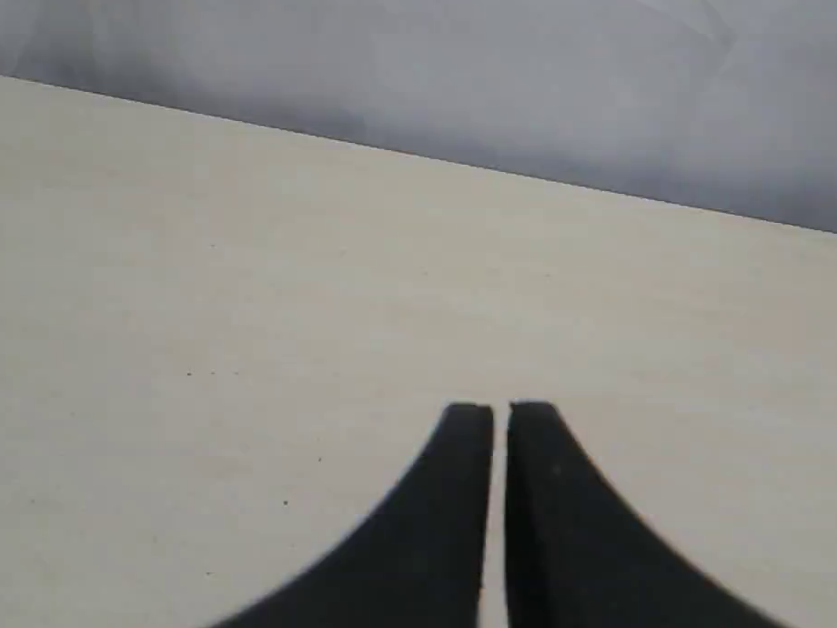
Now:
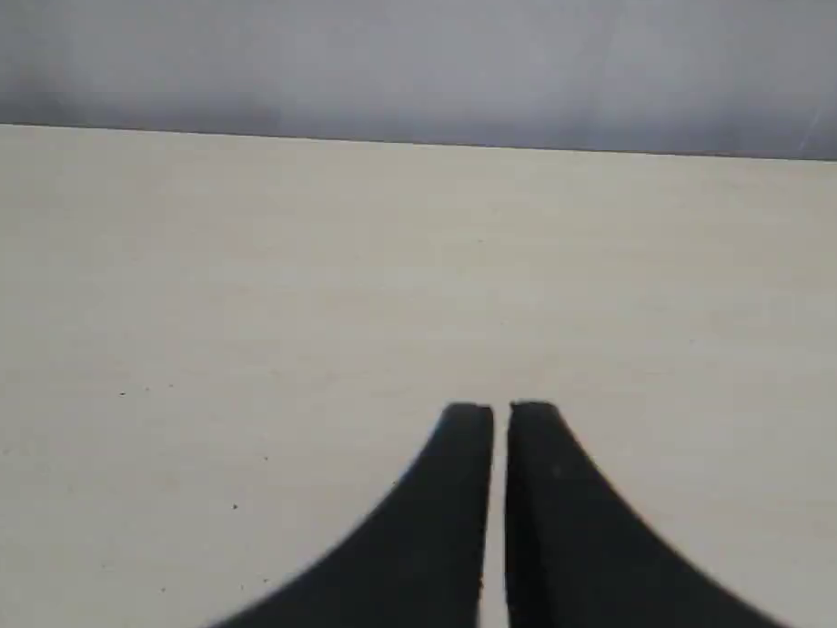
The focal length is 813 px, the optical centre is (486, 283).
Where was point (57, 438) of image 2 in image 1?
[121, 406]
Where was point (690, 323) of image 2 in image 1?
[750, 390]
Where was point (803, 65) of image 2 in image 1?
out of view
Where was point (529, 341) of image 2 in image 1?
[586, 383]
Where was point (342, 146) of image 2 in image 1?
[421, 162]
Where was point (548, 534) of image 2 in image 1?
on the gripper
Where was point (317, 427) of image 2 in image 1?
[370, 435]
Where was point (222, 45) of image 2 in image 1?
[322, 50]
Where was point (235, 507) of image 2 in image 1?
[283, 501]
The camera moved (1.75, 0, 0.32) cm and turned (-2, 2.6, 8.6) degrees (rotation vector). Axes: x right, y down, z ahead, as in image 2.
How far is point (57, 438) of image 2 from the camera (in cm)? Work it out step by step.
Match in image 1: (121, 406)
Lens distortion: small
Corrected for the turn = (121, 406) rotated by (2, -2.6, -8.6) degrees = (99, 436)
Disparity in x = 99 - 57 = 42 px
Pixels from centre = 99 - 486 = -387 px
Depth = (focal length × move right - pixels from centre × move ahead) / disparity = (813 × 1.75 - (-387) × 0.32) / 42 = (1422.75 - (-123.84)) / 42 = 1546.59 / 42 = 36.8 cm
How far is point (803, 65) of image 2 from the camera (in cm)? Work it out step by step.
Match in image 1: out of view, so can't triangulate
Depth ≈ 67.9 cm
